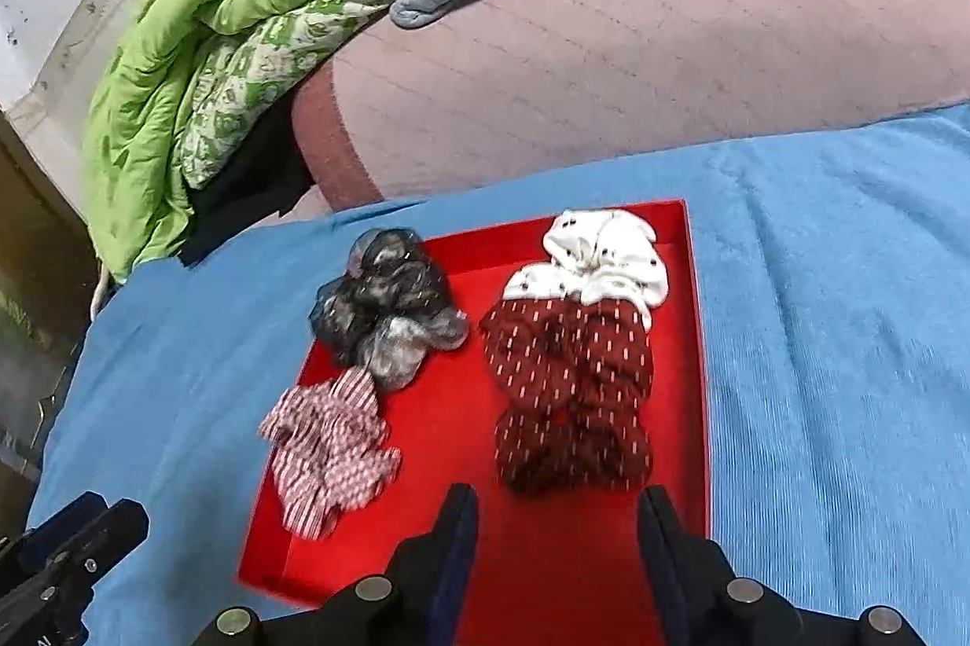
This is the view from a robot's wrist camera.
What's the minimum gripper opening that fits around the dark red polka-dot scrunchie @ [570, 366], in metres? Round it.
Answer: about 0.06 metres
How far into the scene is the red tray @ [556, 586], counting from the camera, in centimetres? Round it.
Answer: about 20 centimetres
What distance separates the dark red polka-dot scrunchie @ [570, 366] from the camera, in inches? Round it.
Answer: about 9 inches
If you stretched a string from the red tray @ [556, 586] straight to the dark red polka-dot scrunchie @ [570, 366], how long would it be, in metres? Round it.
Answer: about 0.10 metres
